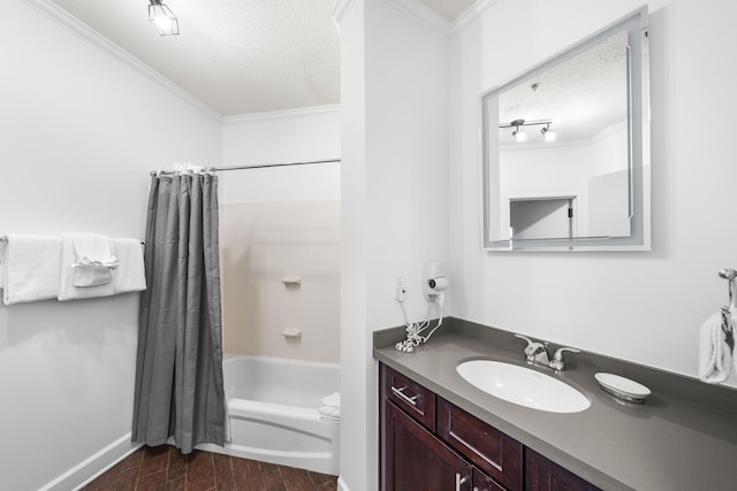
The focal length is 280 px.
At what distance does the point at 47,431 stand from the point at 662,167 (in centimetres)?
300

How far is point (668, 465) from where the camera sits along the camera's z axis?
1.91 feet

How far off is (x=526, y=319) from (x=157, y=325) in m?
2.27

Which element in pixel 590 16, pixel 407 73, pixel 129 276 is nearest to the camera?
pixel 590 16

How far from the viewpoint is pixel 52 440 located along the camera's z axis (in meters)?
1.48

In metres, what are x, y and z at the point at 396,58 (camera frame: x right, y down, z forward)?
(0.14, -0.96, 1.42)

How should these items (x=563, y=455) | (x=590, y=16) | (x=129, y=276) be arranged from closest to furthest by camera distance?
(x=563, y=455), (x=590, y=16), (x=129, y=276)

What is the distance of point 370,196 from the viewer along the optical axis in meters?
1.33

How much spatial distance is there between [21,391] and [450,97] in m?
2.74

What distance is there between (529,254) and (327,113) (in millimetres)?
2174

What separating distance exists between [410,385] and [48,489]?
6.51 ft

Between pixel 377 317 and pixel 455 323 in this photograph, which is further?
pixel 455 323

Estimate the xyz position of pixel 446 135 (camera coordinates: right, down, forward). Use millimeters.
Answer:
(456, -649, 1623)

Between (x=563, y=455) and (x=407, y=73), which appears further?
(x=407, y=73)

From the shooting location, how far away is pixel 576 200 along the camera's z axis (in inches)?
45.2

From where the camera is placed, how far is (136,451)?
1875 mm

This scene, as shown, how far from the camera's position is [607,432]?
69 centimetres

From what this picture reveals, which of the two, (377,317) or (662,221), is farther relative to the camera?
(377,317)

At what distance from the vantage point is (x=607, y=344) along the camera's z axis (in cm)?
103

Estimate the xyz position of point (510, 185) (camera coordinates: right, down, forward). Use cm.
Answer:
(70, -30, 137)

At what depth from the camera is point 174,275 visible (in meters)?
1.93

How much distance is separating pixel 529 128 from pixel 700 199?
2.23ft

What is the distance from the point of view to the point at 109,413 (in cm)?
177
